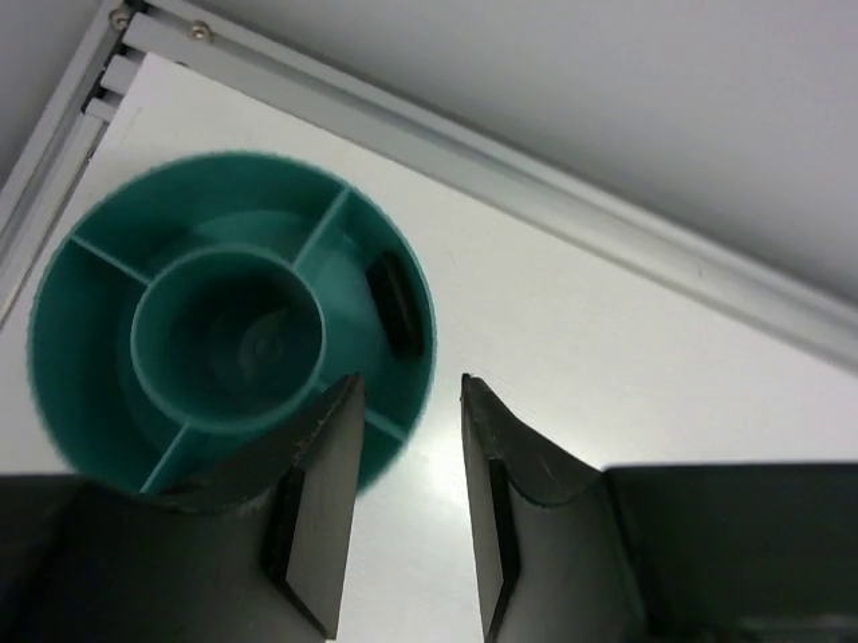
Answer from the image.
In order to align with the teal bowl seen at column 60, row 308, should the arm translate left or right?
left

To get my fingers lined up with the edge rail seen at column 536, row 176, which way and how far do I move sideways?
right by 0.076 m

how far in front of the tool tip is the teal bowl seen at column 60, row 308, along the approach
approximately 0.051 m

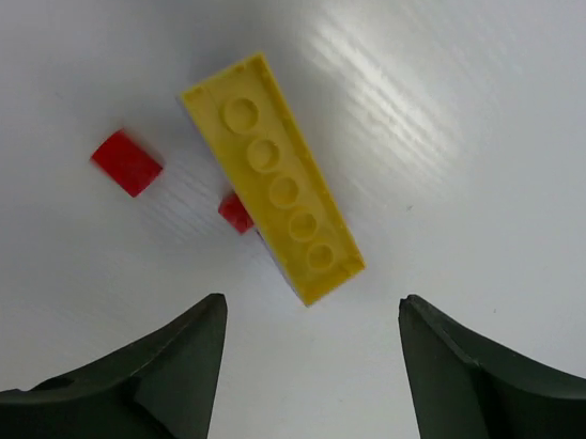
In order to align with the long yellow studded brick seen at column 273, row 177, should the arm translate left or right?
left

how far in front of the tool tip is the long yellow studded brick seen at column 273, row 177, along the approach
approximately 0.039 m

